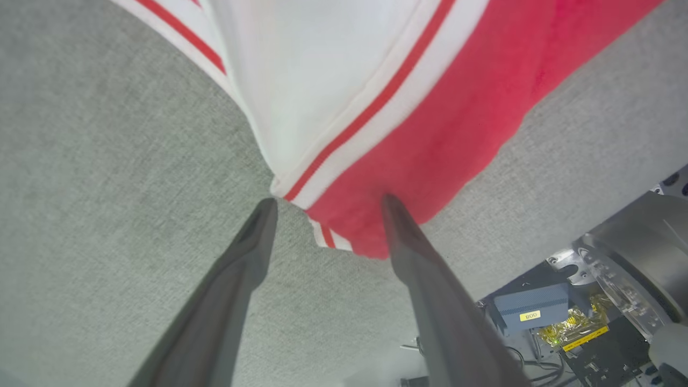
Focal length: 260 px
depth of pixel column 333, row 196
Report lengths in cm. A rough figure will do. About 11 centimetres
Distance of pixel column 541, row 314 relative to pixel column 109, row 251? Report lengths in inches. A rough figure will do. About 26 inches
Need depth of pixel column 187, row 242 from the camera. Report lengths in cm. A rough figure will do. About 13 centimetres
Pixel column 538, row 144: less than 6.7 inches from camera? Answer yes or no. Yes
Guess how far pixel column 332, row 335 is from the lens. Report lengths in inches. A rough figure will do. About 6 inches
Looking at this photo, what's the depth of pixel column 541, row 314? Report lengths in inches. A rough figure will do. About 19 inches
